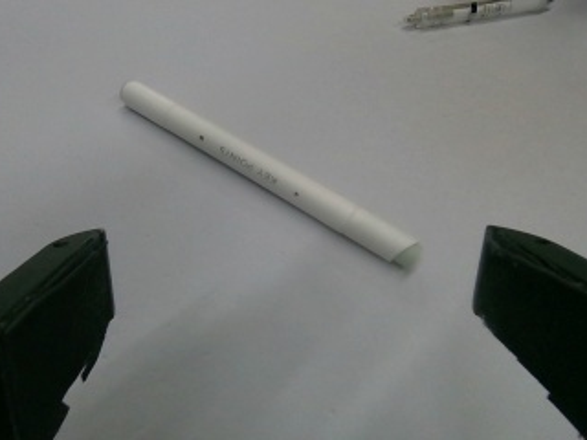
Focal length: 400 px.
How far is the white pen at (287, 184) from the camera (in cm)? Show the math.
Actual size ~ 14.5 cm
Opposite edges: (121, 88), (417, 259)
Size in pixels = sqrt((417 - 121)**2 + (259 - 88)**2) = 342 px
Depth = focal length * actual size / size in pixels = 400 * 14.5 / 342 = 17.0 cm
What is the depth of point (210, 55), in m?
0.220
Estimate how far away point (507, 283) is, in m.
0.077
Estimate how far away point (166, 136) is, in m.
0.180
